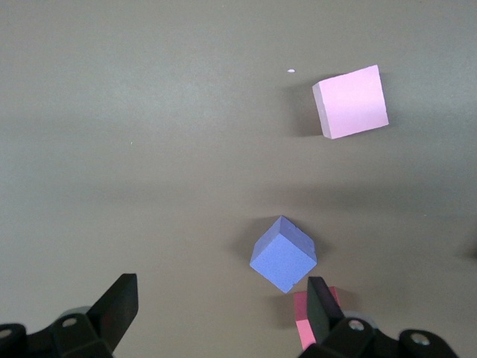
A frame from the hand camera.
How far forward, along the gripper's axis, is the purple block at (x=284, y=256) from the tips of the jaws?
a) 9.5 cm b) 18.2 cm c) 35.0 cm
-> b) 18.2 cm
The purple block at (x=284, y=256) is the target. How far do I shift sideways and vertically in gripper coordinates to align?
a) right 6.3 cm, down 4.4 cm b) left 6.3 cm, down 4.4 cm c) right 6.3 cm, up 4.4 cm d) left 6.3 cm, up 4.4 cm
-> a) right 6.3 cm, down 4.4 cm
